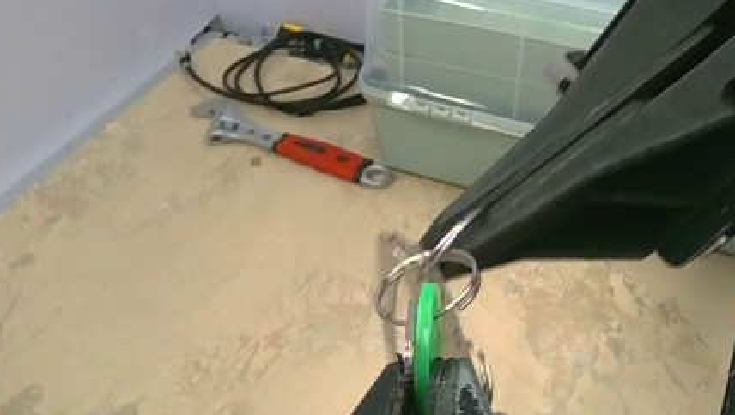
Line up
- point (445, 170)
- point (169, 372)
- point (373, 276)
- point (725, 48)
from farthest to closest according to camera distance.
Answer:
point (445, 170) → point (373, 276) → point (169, 372) → point (725, 48)

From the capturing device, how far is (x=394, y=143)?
29.73 inches

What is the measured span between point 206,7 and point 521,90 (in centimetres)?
55.8

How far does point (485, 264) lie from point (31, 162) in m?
0.766

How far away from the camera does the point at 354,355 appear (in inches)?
24.56

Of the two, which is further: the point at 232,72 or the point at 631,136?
the point at 232,72

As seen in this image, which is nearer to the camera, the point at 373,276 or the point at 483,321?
the point at 483,321

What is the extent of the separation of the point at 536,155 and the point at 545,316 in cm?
49.0

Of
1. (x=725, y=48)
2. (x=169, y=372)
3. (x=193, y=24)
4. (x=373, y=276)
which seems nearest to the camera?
(x=725, y=48)

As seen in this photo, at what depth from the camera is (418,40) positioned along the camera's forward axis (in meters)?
0.656

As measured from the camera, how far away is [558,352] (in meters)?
0.607

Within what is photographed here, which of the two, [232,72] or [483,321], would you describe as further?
[232,72]

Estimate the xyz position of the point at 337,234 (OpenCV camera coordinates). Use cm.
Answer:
(-2.7, 2.7, 73.1)

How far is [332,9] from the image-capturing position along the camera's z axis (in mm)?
970

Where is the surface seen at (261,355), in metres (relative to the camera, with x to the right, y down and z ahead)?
(-0.086, 0.125, 0.632)

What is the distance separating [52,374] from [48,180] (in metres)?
0.257

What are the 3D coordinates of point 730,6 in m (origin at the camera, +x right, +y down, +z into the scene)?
(0.086, -0.048, 0.167)

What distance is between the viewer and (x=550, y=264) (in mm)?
679

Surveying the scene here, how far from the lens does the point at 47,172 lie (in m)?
0.831

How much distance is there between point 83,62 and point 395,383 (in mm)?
845

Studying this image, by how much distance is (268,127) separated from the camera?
85.9 cm

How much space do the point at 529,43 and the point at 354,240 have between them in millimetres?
250

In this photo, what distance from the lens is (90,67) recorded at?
0.892 meters
